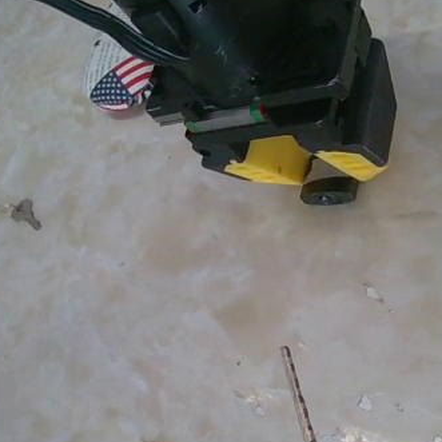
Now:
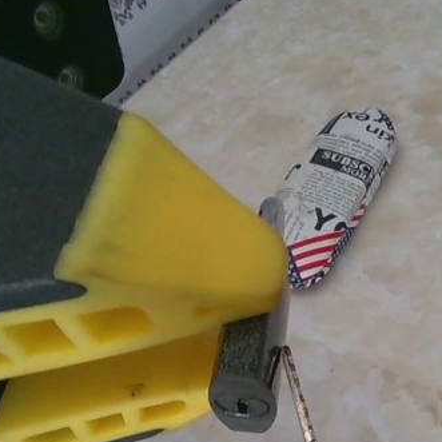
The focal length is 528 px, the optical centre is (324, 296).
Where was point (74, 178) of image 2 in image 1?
moved
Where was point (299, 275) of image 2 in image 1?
[127, 91]
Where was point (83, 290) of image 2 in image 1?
out of view
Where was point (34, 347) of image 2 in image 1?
out of view
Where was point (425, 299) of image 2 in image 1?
hidden
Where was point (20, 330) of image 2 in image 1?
out of view
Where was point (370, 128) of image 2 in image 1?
out of view
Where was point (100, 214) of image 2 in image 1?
out of view
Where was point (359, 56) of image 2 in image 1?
out of view
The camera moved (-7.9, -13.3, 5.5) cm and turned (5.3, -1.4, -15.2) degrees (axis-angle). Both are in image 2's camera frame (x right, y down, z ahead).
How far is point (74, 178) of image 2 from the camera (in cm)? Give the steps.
In image 1: it moved, so can't triangulate
Estimated depth: about 8.2 cm
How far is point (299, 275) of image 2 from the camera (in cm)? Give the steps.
In image 1: (127, 91)
Lens distortion: small
Without the rotation = (127, 91) rotated by (-5.3, 1.4, 15.2) degrees = (200, 106)
Shift in y = 106 - 275 = -169 px
Pixels from centre = 106 - 296 = -190 px
Depth = (focal length * move down - pixels from centre * move ahead) / shift = (528 * (-13.3) - (-190) * 5.5) / (-169) = (-7022.4 - (-1045)) / (-169) = -5977.4 / (-169) = 35.4 cm
